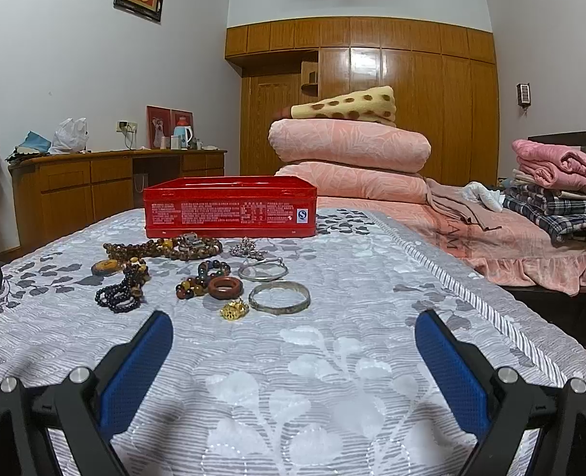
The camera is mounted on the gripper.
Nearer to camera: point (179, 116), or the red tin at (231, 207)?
It's the red tin at (231, 207).

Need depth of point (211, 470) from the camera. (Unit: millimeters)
It's roughly 82 mm from the lens.

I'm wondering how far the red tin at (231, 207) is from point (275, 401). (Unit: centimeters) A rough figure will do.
30 cm

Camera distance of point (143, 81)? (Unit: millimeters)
About 2217 mm from the camera.

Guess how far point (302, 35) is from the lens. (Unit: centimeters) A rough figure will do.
I'd say 312 cm.

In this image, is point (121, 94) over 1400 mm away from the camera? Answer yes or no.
yes

